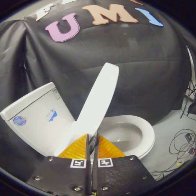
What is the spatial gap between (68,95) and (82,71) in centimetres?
22.8

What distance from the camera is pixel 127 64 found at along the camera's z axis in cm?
46.3

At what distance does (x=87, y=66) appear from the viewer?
51.7 cm

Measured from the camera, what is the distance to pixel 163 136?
1.531ft

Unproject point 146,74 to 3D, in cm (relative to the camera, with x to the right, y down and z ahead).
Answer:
(29.4, -16.1, 46.3)

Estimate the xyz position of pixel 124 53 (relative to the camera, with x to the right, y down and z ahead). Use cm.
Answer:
(15.2, -29.2, 43.7)

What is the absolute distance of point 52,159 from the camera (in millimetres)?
59

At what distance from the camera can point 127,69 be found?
474mm

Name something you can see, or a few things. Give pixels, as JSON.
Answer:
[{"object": "tank", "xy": [38, 119]}, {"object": "pale floor", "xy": [168, 127]}, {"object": "bowl", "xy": [125, 134]}, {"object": "seat ring", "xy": [147, 136]}]

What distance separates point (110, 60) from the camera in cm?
47.3

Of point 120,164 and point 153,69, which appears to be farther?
point 153,69

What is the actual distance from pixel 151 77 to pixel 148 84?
0.053 m

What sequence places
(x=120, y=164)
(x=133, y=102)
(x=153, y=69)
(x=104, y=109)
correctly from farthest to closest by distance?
(x=133, y=102) → (x=153, y=69) → (x=104, y=109) → (x=120, y=164)

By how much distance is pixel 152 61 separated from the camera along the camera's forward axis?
0.416 metres

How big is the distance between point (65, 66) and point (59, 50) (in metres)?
0.151

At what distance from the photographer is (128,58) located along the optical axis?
17.46 inches

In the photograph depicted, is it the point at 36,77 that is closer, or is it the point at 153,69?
the point at 153,69

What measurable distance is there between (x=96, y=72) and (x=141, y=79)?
0.272 metres
